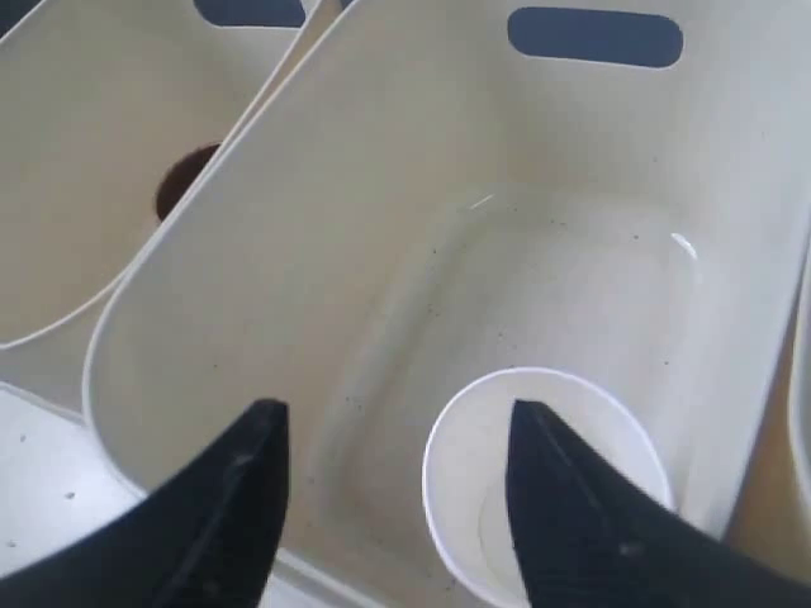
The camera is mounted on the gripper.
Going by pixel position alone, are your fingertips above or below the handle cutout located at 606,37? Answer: below
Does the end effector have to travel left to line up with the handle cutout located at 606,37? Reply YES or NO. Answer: NO
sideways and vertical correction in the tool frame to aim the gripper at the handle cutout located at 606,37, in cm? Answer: 8.9cm right, then 7.4cm up
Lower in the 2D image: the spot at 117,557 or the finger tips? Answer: the spot at 117,557
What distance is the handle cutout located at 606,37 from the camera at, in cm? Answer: 26.7cm
